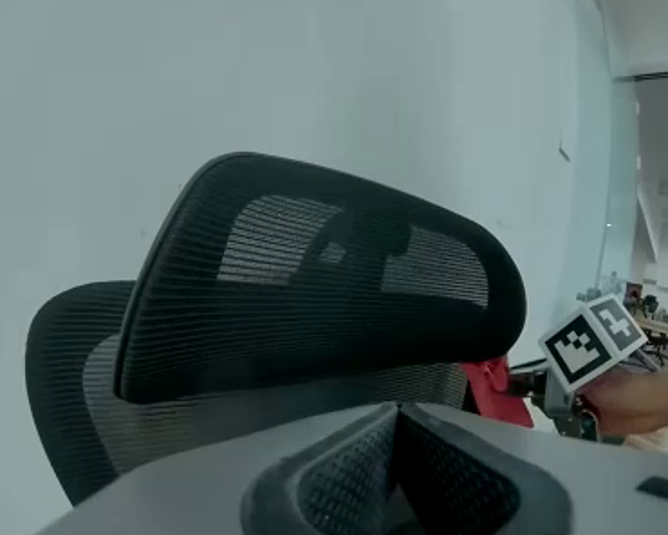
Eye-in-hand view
Between the spot at 439,461 and the headrest at 315,268, the one more in the foreground is the spot at 439,461.
The picture puts the spot at 596,75 at a depth of 66 cm.
Measured from the camera, the spot at 275,172 is 18 cm away.
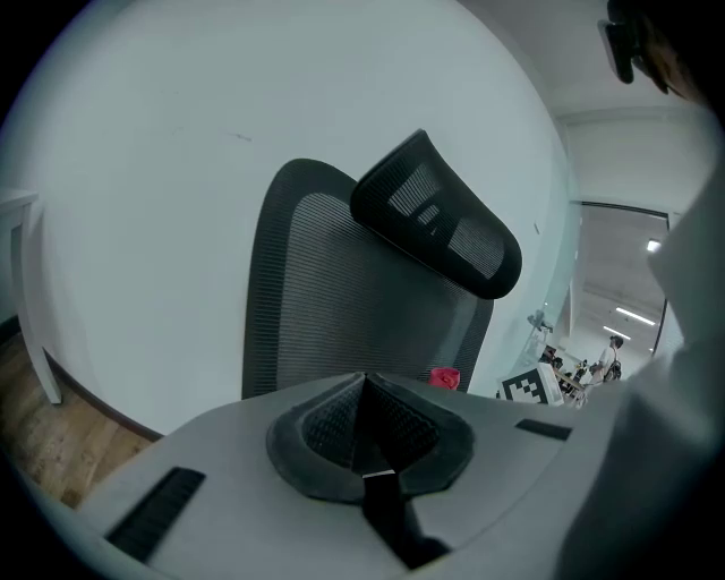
Between the headrest at 442,221 and the spot at 315,181, the one more in the foreground is the spot at 315,181.
The picture puts the red cloth at 444,377 at a depth of 27 cm.
Measured from the camera, the spot at 441,304 is 31 cm away.
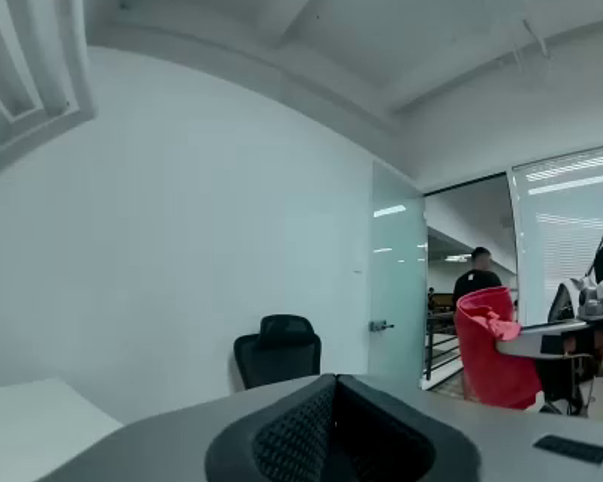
Between the chair at 276,349 and the spot at 388,301, the one more in the foreground is the chair at 276,349.
The picture puts the spot at 326,181 at a depth of 168 cm.
Measured from the camera, the spot at 454,74 is 179 cm away.
